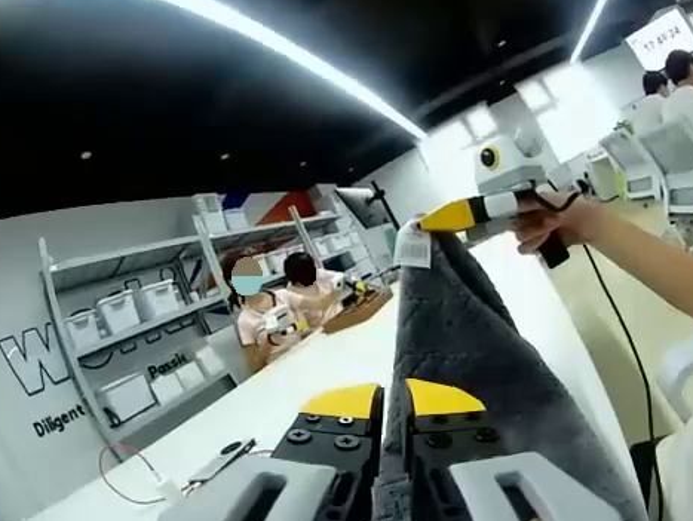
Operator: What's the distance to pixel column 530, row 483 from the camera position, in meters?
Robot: 0.044 meters.
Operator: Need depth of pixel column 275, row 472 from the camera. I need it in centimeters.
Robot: 5.7 centimeters.
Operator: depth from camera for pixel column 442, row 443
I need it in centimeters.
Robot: 6.9 centimeters.
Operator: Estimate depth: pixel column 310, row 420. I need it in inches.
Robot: 3.2 inches.
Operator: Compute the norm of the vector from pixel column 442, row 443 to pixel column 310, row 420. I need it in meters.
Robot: 0.037 meters.
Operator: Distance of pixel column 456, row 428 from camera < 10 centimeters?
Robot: Yes.
